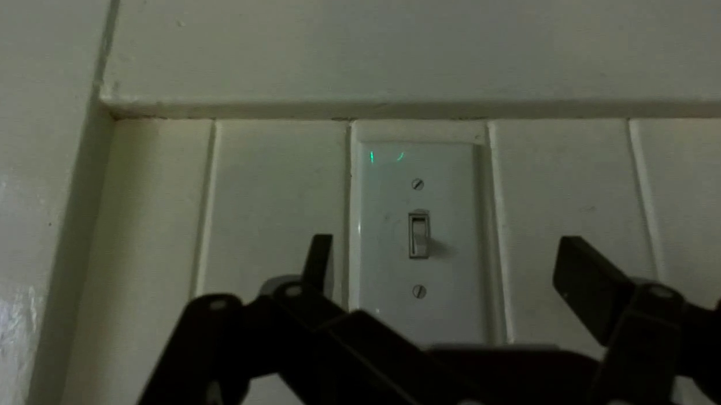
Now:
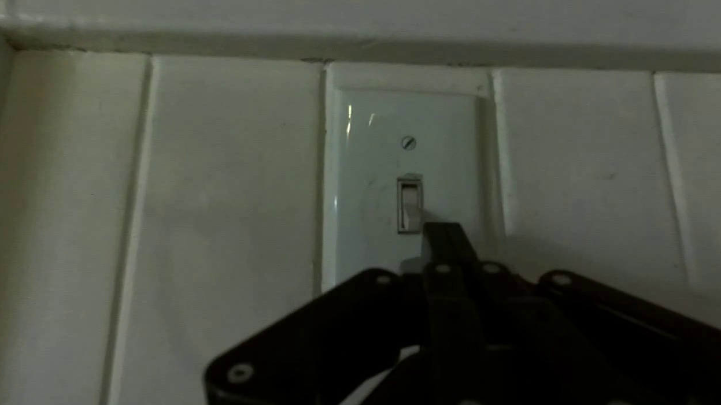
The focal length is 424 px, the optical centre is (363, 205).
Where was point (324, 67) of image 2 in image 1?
[349, 124]
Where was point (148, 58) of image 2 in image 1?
[213, 122]
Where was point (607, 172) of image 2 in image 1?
[588, 205]
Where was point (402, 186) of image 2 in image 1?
[413, 219]
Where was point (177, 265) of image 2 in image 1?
[235, 284]
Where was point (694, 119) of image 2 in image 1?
[666, 158]
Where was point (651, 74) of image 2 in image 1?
[626, 120]
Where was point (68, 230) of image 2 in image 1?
[154, 257]
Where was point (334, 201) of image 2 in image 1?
[358, 232]
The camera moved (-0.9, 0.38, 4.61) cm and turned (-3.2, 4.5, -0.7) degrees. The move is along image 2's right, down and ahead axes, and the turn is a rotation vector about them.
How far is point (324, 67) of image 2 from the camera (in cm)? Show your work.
Same point in image 1: (349, 124)
Lens distortion: small
Without the rotation = (349, 124) rotated by (3.2, -4.5, 0.7) degrees = (316, 98)
Shift in y = 98 - 67 = 31 px
Pixels from centre = 98 - 205 = -107 px
Depth = (focal length * move down - pixels from centre * move ahead) / shift = (424 * 0.38 - (-107) * 4.61) / 31 = (161.12 - (-493.27)) / 31 = 654.39 / 31 = 21.1 cm
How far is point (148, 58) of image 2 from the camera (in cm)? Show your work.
Same point in image 1: (213, 122)
Lens distortion: small
Without the rotation = (213, 122) rotated by (3.2, -4.5, 0.7) degrees = (173, 92)
Shift in y = 92 - 58 = 34 px
Pixels from centre = 92 - 205 = -113 px
Depth = (focal length * move down - pixels from centre * move ahead) / shift = (424 * 0.38 - (-113) * 4.61) / 34 = (161.12 - (-520.93)) / 34 = 682.05 / 34 = 20.1 cm
